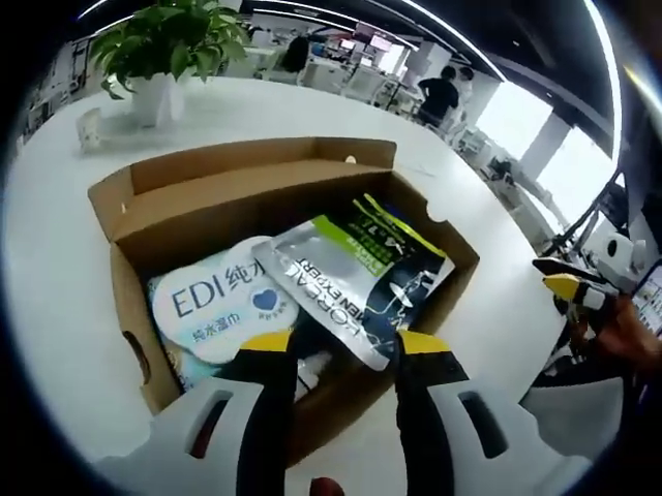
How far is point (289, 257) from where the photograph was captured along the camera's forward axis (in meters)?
0.152

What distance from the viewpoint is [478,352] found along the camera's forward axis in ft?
0.753

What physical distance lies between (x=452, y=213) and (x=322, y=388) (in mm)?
446

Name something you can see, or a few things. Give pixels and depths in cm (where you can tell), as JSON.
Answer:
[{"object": "potted plant", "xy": [155, 47]}, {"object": "white wipes pack", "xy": [222, 300], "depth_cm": 11.9}, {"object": "open cardboard shoe box", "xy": [124, 310]}]

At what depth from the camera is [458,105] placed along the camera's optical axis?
2.491 m

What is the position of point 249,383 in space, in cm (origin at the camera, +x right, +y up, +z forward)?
(-3.3, -5.3, 6.2)

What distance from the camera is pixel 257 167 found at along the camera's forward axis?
0.272 m

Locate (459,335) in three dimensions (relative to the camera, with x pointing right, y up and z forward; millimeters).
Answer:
(158, -126, 240)

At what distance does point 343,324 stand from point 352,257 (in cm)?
5.7

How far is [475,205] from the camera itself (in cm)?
55.7

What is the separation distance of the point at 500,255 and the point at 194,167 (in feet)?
2.020

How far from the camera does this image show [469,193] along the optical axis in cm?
59.9

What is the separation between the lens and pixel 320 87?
94.44 inches

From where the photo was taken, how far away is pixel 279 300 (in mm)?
132

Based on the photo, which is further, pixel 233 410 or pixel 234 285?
pixel 234 285

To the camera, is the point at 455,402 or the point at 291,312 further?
the point at 291,312

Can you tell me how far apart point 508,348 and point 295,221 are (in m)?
0.380

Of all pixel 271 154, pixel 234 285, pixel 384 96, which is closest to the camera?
pixel 234 285
